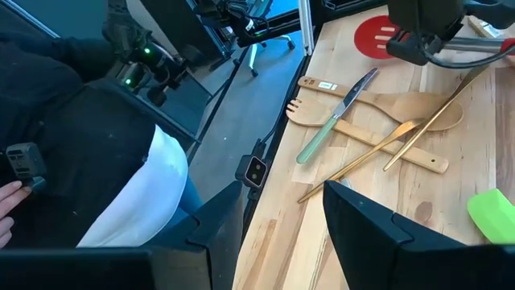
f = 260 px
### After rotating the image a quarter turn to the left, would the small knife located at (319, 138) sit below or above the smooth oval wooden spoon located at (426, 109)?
Below.

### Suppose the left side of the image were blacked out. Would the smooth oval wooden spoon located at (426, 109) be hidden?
No.

